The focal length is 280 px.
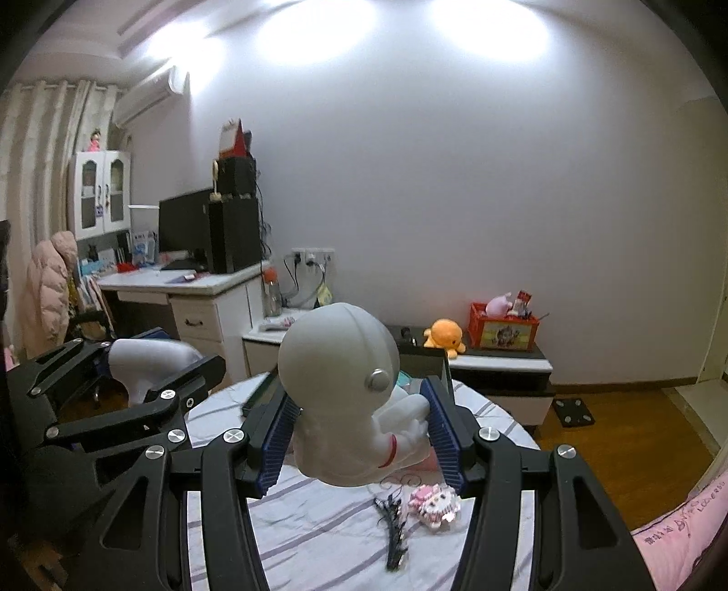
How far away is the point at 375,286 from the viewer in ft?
4.82

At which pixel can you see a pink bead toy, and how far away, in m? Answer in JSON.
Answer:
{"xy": [432, 503], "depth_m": 0.233}

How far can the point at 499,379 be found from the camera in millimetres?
1108

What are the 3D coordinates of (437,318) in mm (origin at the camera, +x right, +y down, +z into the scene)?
(422, 34, 1456)

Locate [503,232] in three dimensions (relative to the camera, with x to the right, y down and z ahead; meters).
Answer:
(0.729, -0.396, 1.240)

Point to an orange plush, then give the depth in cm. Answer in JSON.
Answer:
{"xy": [444, 337], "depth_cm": 116.7}

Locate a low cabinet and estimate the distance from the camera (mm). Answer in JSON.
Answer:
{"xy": [501, 364], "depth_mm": 1093}

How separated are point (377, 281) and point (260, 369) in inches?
29.81

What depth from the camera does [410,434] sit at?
9.6 cm

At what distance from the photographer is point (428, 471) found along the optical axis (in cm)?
30.0

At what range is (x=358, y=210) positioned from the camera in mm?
1354

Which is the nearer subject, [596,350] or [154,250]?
[596,350]

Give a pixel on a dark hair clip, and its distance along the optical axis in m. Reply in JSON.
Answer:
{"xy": [394, 532], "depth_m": 0.219}

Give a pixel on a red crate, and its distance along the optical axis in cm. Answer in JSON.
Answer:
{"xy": [503, 328], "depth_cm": 118.1}

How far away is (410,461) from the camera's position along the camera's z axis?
103 mm

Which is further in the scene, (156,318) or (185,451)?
(156,318)

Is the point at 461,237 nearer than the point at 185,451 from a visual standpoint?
No

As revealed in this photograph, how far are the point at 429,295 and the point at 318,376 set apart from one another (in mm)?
1408

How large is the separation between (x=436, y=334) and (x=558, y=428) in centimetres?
92.1

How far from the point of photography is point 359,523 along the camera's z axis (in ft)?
0.77

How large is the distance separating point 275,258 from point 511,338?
1.31m

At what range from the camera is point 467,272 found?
1346 mm
